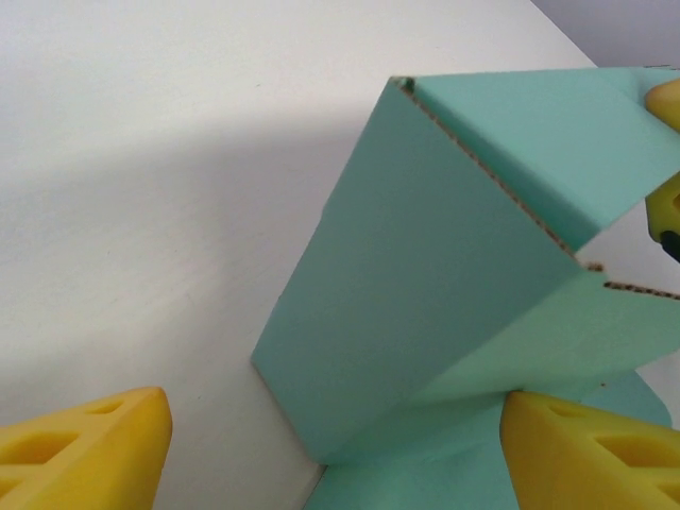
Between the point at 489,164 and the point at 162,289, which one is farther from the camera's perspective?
the point at 162,289

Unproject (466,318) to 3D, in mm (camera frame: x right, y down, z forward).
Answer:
(21, 10, 68)

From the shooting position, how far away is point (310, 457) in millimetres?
132

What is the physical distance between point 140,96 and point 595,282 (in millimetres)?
182

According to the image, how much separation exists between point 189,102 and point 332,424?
0.494 feet

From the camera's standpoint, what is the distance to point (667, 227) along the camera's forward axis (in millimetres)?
132

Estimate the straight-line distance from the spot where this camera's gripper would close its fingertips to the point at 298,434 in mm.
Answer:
43

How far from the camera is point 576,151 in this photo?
71 millimetres

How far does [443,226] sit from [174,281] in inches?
4.14

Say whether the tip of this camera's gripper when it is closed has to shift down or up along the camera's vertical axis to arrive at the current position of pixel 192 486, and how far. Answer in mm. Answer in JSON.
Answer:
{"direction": "down", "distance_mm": 30}

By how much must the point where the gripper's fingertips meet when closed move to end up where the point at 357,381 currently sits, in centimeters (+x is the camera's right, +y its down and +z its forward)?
(0.3, -0.6, 0.1)

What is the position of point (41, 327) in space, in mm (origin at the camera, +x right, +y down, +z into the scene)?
(-84, 21, 117)

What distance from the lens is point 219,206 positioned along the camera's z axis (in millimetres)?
166

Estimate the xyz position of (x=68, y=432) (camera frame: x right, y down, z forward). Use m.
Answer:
(-0.046, 0.030, 0.071)

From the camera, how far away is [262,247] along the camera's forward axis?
0.543ft

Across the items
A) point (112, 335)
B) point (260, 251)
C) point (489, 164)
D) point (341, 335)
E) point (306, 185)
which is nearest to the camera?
point (489, 164)

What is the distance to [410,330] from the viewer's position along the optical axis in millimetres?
77

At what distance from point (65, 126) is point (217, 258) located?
74 millimetres

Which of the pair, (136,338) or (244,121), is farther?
(244,121)

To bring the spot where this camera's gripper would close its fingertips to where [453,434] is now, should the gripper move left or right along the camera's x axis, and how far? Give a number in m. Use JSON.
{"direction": "right", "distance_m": 0.032}

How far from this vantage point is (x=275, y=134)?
0.20 meters

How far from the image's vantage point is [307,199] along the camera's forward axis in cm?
18.9

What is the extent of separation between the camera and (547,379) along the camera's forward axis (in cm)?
9.4

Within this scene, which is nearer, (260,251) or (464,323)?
(464,323)

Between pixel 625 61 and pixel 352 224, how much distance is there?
0.64 metres

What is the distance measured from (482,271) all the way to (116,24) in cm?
20.6

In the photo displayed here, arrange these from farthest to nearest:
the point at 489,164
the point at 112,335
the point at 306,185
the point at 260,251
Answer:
the point at 306,185
the point at 260,251
the point at 112,335
the point at 489,164
